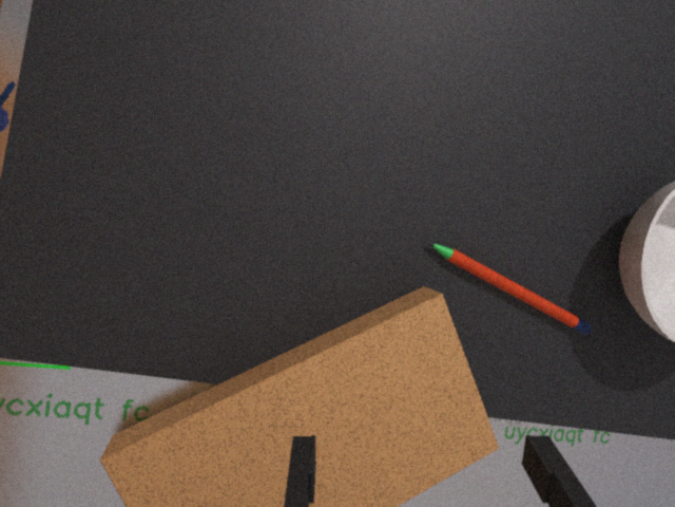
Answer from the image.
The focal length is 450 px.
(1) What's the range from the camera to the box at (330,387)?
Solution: 23.9 cm
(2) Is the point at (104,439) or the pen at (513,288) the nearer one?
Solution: the point at (104,439)
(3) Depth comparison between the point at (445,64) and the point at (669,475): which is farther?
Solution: the point at (669,475)
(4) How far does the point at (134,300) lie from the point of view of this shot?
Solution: 23.7 cm
